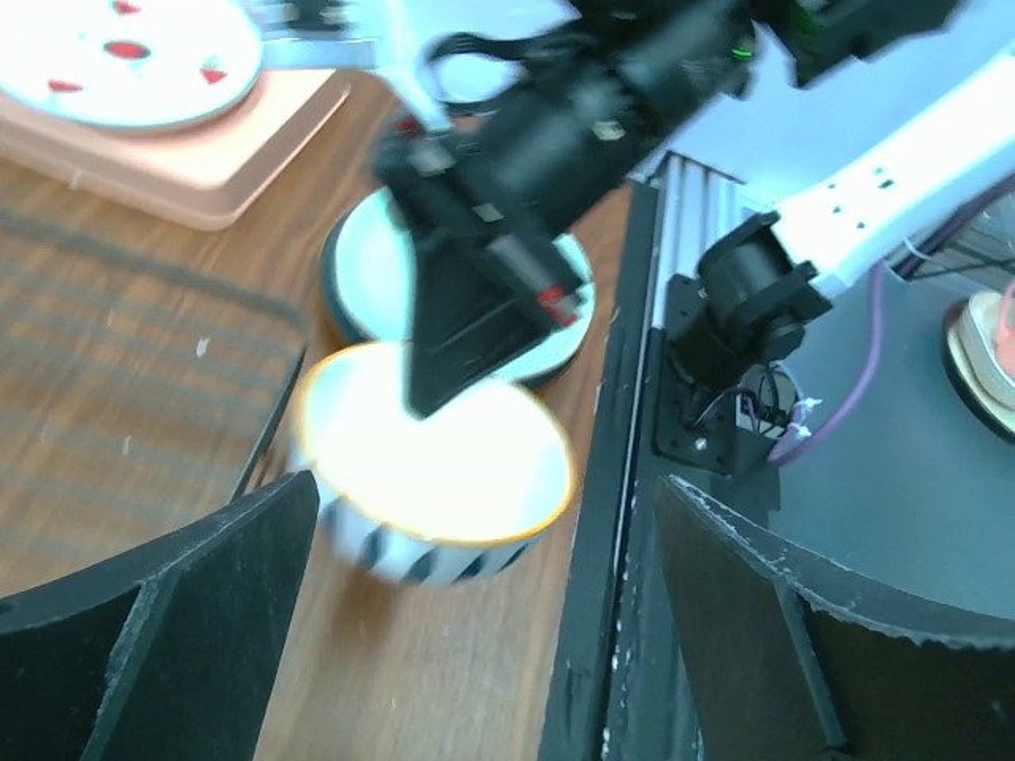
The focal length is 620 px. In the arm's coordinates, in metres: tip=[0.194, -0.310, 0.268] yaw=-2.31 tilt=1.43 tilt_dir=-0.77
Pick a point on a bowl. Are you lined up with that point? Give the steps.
Bowl: at (441, 498)
Going straight down, the gripper lands at: (432, 584)
Offset right in the image ≈ 0.006 m
Offset up in the image ≈ 0.048 m
Image right, in the arm's axes = (cos(yaw), sin(yaw)) = (cos(-2.31), sin(-2.31)) = (-0.674, -0.739)
Image up, in the arm's axes = (-sin(yaw), cos(yaw)) = (0.739, -0.674)
Move = offset right × image right + offset up × image up = 0.006 × (-0.674, -0.739) + 0.048 × (0.739, -0.674) = (0.031, -0.037) m
Goal = tip + move = (0.194, -0.310) + (0.031, -0.037) = (0.225, -0.347) m
Length of the move = √(0.031² + (-0.037)²) = 0.048 m
Lined up (within 0.02 m)? 0.048 ≥ 0.02, so no
